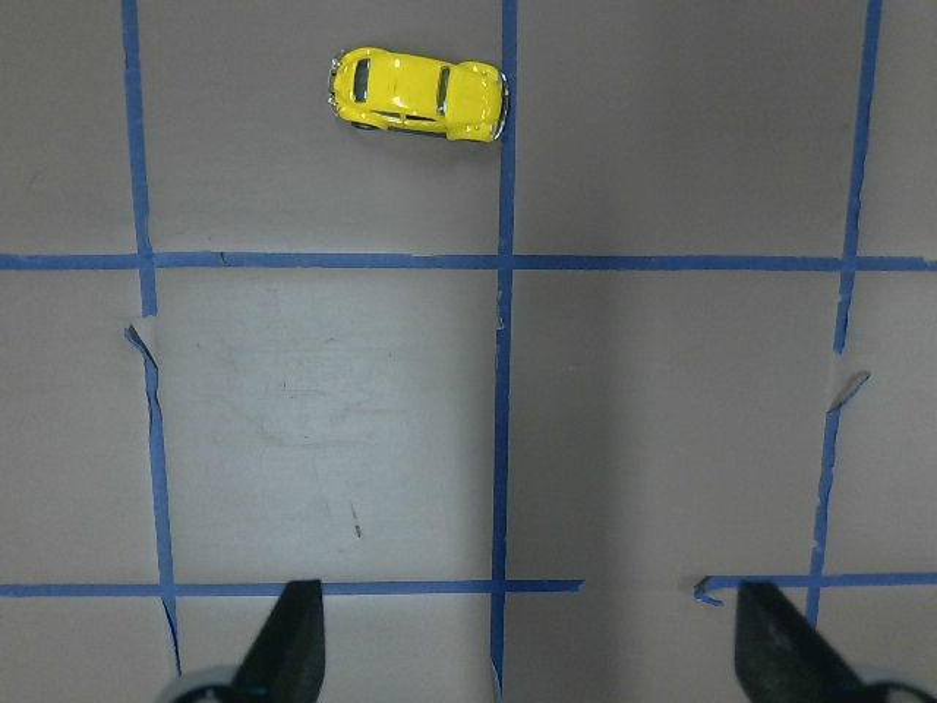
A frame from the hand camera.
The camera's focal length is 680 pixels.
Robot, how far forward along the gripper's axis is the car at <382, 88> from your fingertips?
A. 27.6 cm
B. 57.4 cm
A
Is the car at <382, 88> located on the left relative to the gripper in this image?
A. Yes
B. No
A
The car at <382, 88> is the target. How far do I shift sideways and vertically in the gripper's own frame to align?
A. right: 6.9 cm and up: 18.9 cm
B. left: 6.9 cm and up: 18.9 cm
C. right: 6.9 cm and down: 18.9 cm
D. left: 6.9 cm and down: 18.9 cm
B
